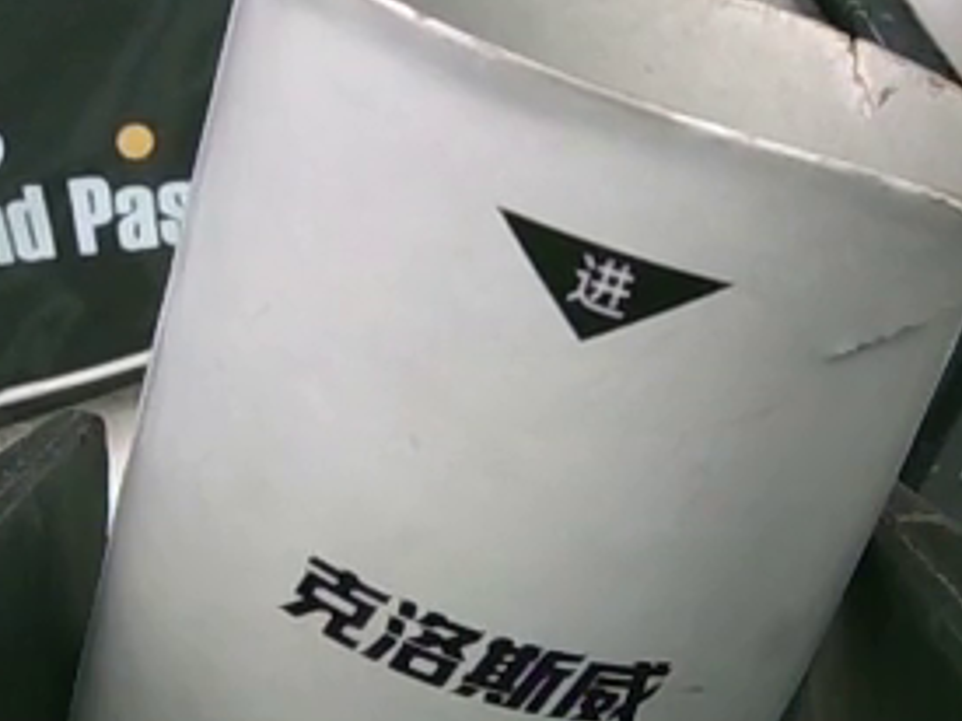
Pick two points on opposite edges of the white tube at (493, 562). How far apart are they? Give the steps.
Physical size ≈ 5.6 cm
Edges: (125, 480), (825, 636)
Apparent size = √((825 − 125)² + (636 − 480)²) = 717 px
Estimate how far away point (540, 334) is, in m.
0.084
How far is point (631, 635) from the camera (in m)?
0.092
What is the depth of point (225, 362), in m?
0.095
